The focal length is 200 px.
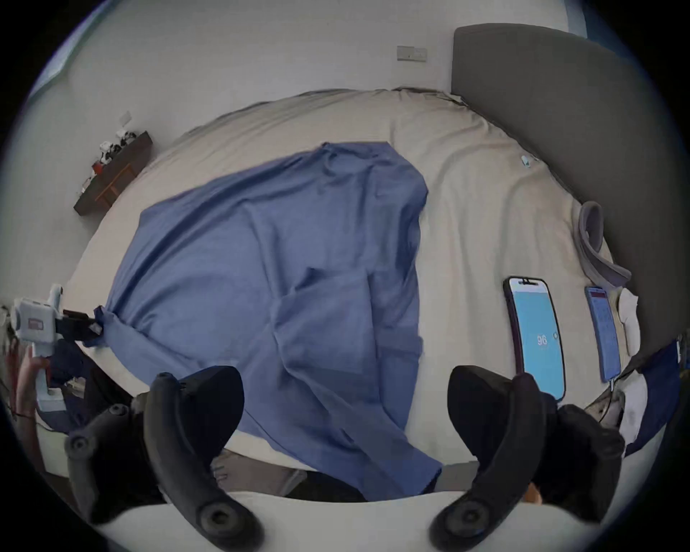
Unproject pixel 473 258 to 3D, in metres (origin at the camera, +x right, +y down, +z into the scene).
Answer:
(0.162, -0.023, 0.224)

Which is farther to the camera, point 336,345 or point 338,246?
point 338,246

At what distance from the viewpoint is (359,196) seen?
0.275 metres

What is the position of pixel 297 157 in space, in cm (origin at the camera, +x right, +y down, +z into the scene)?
(-9.1, -22.7, 34.1)

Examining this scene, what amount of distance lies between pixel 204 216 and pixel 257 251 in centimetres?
17.9

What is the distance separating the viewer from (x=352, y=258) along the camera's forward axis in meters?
0.228

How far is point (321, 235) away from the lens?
25.7 centimetres

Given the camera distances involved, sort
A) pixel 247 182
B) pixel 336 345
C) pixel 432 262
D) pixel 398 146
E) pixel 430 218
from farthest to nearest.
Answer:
pixel 398 146 → pixel 247 182 → pixel 430 218 → pixel 432 262 → pixel 336 345

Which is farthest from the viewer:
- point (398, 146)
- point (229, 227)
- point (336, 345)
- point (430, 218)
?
point (398, 146)

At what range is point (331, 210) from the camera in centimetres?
27.8

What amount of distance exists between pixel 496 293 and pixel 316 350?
8.31 inches

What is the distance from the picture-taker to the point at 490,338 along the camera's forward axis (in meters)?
0.173

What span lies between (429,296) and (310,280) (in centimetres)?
12.8

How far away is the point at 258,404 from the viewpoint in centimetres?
15.7

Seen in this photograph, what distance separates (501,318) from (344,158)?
1.106 ft

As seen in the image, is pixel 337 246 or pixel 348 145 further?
pixel 348 145

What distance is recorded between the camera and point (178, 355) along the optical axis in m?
0.185

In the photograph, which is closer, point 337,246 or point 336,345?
point 336,345

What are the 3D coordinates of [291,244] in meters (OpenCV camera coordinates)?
(-0.069, -0.041, 0.254)

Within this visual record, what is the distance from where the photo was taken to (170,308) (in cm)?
21.8

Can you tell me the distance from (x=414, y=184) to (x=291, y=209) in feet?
0.609

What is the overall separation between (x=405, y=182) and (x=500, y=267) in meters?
0.181

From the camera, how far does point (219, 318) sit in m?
0.206
